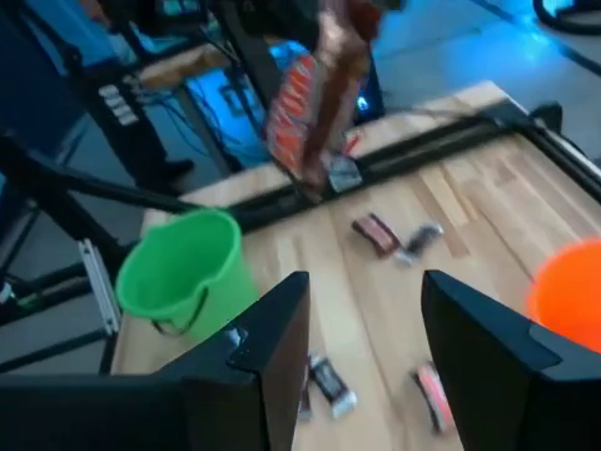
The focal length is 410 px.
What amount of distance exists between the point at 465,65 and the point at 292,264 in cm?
240.0

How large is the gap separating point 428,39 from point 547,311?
3.038m

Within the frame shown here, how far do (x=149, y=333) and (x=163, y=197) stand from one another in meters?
0.213

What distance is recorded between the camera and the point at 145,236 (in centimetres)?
57.3

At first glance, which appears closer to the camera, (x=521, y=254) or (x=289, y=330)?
(x=289, y=330)

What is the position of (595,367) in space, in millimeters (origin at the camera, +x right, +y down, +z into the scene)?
(44, 21, 57)

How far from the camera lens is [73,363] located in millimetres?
1879

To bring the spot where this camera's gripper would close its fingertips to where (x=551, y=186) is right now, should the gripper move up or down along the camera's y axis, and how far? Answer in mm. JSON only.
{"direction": "up", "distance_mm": 75}

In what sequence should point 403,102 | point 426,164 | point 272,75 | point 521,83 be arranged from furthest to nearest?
point 403,102, point 521,83, point 426,164, point 272,75

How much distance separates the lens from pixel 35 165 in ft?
1.942

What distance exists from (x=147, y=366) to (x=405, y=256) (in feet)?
1.299

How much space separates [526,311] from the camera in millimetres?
446

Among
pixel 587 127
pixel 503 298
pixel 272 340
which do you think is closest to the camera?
pixel 272 340

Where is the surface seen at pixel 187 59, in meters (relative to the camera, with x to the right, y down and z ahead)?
(-0.429, -0.635, 1.600)

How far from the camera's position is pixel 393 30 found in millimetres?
3259

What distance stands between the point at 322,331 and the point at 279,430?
47.1 centimetres

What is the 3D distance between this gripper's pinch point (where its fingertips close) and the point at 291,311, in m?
0.035

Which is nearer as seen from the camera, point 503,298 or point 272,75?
point 503,298

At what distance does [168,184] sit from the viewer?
8.060ft

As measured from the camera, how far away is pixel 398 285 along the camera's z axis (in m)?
0.537

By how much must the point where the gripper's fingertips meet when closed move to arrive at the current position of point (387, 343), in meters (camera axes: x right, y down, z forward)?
(0.085, 0.124, 0.377)

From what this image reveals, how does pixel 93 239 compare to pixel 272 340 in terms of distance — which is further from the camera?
pixel 93 239

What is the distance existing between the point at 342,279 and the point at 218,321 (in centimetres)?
17.6

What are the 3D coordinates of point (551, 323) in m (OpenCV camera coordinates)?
(0.243, 0.095, 0.373)

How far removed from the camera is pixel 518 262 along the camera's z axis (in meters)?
0.493

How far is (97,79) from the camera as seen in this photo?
170.4 centimetres

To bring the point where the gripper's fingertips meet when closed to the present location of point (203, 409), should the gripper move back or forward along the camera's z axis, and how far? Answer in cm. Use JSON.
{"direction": "back", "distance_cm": 6.9}
